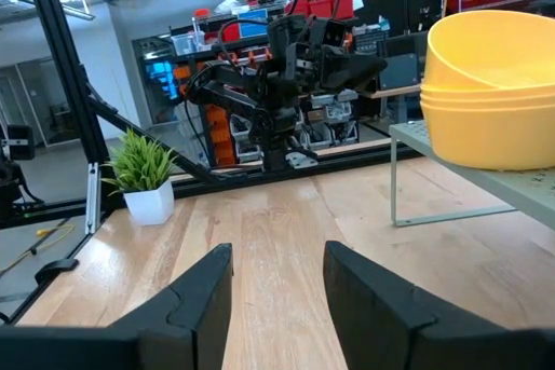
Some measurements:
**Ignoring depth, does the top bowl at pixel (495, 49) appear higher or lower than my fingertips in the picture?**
higher

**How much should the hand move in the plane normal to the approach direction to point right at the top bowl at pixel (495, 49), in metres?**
0.192 to the right / 0.068 up

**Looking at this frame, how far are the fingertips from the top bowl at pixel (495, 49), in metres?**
0.290

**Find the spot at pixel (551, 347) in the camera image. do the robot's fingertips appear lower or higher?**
higher

